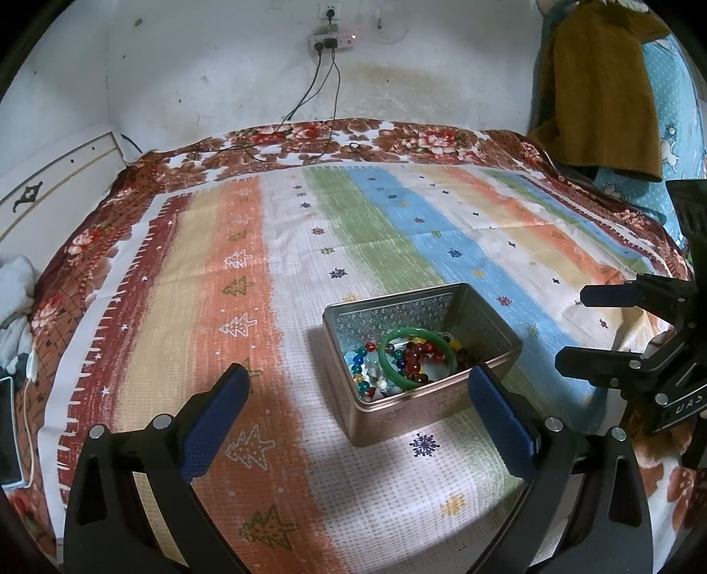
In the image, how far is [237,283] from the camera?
329 millimetres

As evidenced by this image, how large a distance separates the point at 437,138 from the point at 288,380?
108.9 centimetres

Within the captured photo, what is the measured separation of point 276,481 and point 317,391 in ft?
0.286

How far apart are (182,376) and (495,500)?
0.298 m

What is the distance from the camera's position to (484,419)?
0.291 ft

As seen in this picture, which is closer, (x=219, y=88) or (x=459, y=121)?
(x=219, y=88)

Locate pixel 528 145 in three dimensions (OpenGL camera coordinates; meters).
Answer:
(0.850, 0.726, -1.011)

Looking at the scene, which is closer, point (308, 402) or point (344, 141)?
point (308, 402)

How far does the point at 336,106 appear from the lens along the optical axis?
950mm

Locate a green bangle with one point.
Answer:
(418, 358)

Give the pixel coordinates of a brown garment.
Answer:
(601, 84)

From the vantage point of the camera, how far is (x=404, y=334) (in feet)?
0.856

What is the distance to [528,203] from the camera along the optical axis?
0.640 m

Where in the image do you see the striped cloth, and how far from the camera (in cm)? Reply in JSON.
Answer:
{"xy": [199, 274], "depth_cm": 34.2}

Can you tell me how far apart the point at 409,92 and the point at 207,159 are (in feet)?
2.932

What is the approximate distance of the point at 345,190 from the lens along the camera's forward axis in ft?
1.906

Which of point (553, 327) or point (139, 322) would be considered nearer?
point (139, 322)

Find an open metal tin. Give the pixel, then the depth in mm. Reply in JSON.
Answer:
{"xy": [495, 327], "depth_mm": 214}

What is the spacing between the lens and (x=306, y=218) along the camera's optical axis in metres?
0.471

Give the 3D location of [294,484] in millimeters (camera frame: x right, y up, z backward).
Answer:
(-46, -138, -155)

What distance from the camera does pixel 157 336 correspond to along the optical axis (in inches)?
9.81
